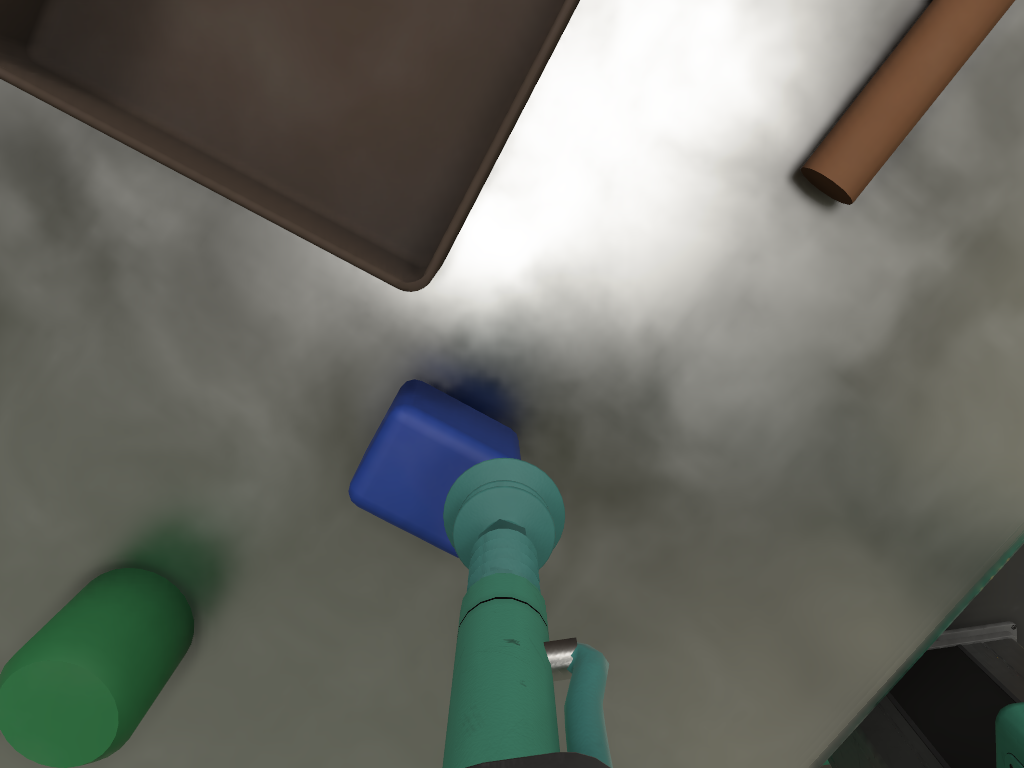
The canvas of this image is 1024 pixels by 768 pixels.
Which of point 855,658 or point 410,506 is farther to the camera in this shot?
point 855,658

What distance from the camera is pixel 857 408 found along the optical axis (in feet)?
1.081

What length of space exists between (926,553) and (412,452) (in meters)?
0.217

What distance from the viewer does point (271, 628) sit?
343 millimetres

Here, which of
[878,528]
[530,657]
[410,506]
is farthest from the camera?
[878,528]

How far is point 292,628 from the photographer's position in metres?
0.343

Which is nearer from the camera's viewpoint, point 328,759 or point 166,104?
point 166,104

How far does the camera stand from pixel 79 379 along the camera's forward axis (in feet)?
1.047

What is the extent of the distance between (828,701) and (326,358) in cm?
25.2

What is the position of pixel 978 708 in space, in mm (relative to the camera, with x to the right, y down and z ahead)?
(508, 354, 921)

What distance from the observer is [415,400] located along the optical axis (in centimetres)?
28.6

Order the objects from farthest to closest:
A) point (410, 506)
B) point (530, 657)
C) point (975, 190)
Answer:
point (975, 190) > point (410, 506) > point (530, 657)

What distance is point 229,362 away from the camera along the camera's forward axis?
31.9cm

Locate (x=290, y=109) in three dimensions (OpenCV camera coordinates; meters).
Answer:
(-0.077, -0.096, 0.295)

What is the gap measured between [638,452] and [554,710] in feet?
0.659

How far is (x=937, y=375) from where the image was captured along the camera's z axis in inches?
12.90

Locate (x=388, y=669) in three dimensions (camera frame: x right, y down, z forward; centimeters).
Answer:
(-5.1, 11.8, 34.8)

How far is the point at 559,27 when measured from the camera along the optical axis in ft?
0.789

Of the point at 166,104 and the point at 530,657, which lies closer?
the point at 530,657

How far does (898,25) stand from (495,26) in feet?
0.469

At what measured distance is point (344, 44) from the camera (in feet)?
0.953

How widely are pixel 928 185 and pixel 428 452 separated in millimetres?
208
